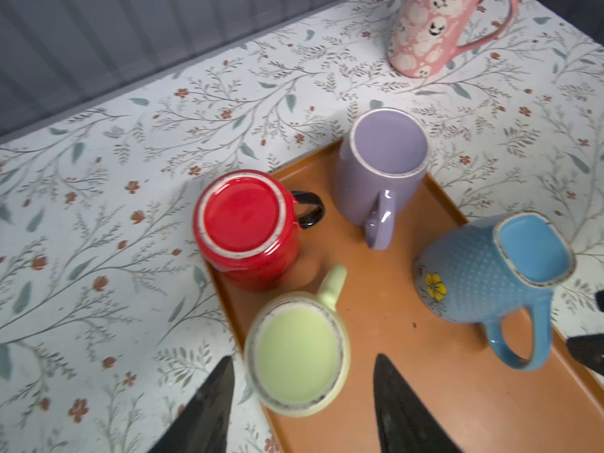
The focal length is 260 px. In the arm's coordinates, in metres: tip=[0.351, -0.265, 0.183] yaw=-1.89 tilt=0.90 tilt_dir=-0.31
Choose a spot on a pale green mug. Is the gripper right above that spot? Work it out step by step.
Pale green mug: pixel (296, 349)
Going straight down, the gripper lands at: (302, 364)
Gap right in the picture ≈ -0.003 m
Gap up in the picture ≈ 0.007 m
Picture right, in the arm's axes = (cos(yaw), sin(yaw)) = (cos(-1.89), sin(-1.89)) = (-0.314, -0.949)
Picture up, in the arm's axes = (-sin(yaw), cos(yaw)) = (0.949, -0.314)
Move = gap right · picture right + gap up · picture up = -0.003 · (-0.314, -0.949) + 0.007 · (0.949, -0.314) = (0.008, 0.001) m
Goal = tip + move = (0.351, -0.265) + (0.008, 0.001) = (0.359, -0.264) m
Length of the move = √(0.008² + 0.001²) = 0.008 m
Lined up (within 0.02 m)? 0.008 < 0.02, so yes
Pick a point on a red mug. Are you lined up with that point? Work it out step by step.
Red mug: pixel (247, 225)
Going straight down, the gripper lands at: (302, 364)
Gap right in the picture ≈ -0.042 m
Gap up in the picture ≈ 0.090 m
Picture right, in the arm's axes = (cos(yaw), sin(yaw)) = (cos(-1.89), sin(-1.89)) = (-0.314, -0.949)
Picture up, in the arm's axes = (-sin(yaw), cos(yaw)) = (0.949, -0.314)
Move = gap right · picture right + gap up · picture up = -0.042 · (-0.314, -0.949) + 0.090 · (0.949, -0.314) = (0.099, 0.012) m
Goal = tip + move = (0.351, -0.265) + (0.099, 0.012) = (0.450, -0.253) m
Length of the move = √(0.099² + 0.012²) = 0.100 m
Lined up (within 0.02 m)? 0.100 ≥ 0.02, so no
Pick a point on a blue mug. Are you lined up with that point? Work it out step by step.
Blue mug: pixel (491, 269)
Going straight down, the gripper lands at: (302, 364)
Gap right in the picture ≈ 0.135 m
Gap up in the picture ≈ 0.054 m
Picture right, in the arm's axes = (cos(yaw), sin(yaw)) = (cos(-1.89), sin(-1.89)) = (-0.314, -0.949)
Picture up, in the arm's axes = (-sin(yaw), cos(yaw)) = (0.949, -0.314)
Move = gap right · picture right + gap up · picture up = 0.135 · (-0.314, -0.949) + 0.054 · (0.949, -0.314) = (0.009, -0.145) m
Goal = tip + move = (0.351, -0.265) + (0.009, -0.145) = (0.360, -0.410) m
Length of the move = √(0.009² + (-0.145)²) = 0.145 m
Lined up (within 0.02 m)? 0.145 ≥ 0.02, so no
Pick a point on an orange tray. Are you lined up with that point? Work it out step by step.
Orange tray: pixel (499, 408)
Going straight down, the gripper lands at: (302, 364)
Gap right in the picture ≈ 0.175 m
Gap up in the picture ≈ -0.039 m
Picture right, in the arm's axes = (cos(yaw), sin(yaw)) = (cos(-1.89), sin(-1.89)) = (-0.314, -0.949)
Picture up, in the arm's axes = (-sin(yaw), cos(yaw)) = (0.949, -0.314)
Move = gap right · picture right + gap up · picture up = 0.175 · (-0.314, -0.949) + (-0.039) · (0.949, -0.314) = (-0.092, -0.154) m
Goal = tip + move = (0.351, -0.265) + (-0.092, -0.154) = (0.259, -0.419) m
Length of the move = √((-0.092)² + (-0.154)²) = 0.179 m
Lined up (within 0.02 m)? 0.179 ≥ 0.02, so no
